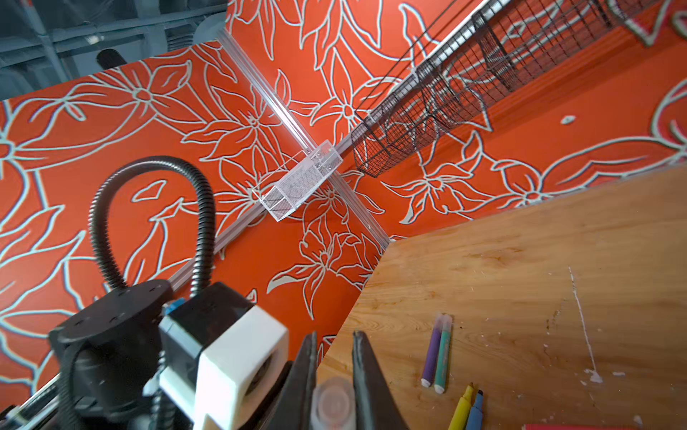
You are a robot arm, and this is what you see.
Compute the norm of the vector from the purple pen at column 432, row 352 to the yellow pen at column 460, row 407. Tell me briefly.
Around 4.0 in, point to point.

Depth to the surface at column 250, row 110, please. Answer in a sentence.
Its depth is about 33.0 in.

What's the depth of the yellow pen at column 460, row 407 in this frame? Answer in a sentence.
It's about 13.5 in away.

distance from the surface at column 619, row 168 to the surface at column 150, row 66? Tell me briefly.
approx 45.9 in

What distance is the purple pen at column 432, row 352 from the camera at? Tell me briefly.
Somewhere near 17.4 in.

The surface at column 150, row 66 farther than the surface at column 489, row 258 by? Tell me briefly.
6.7 in farther.

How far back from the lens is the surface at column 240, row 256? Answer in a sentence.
I'd say 27.2 in.

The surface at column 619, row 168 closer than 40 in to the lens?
Yes.

